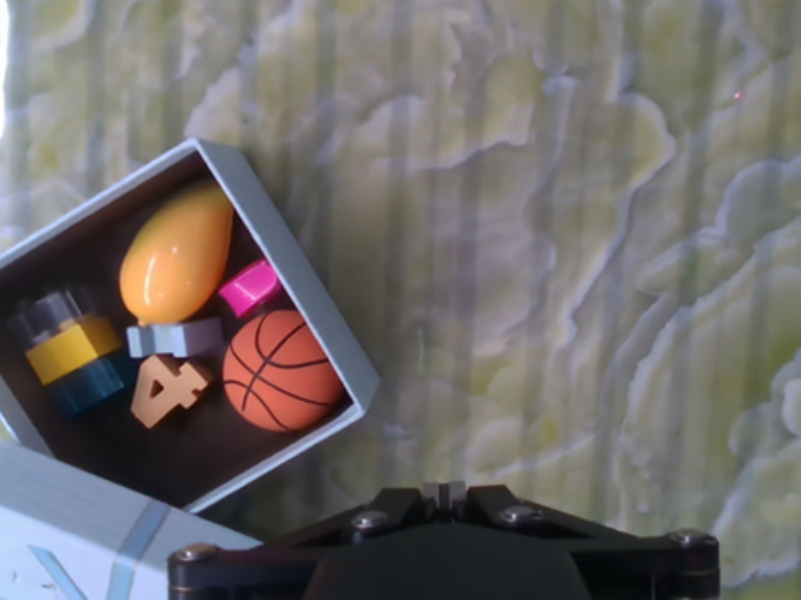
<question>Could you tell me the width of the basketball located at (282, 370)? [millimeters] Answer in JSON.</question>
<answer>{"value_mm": 50}</answer>
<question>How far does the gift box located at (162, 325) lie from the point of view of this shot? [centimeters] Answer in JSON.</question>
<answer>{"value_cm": 39.5}</answer>
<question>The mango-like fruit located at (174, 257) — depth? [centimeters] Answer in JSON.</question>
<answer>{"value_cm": 38.3}</answer>
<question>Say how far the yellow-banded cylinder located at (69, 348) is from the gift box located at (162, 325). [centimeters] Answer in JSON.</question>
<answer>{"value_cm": 4.5}</answer>
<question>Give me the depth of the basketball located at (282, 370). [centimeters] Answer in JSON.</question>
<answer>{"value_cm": 36.3}</answer>
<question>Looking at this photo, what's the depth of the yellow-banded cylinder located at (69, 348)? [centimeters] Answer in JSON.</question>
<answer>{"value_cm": 38.8}</answer>
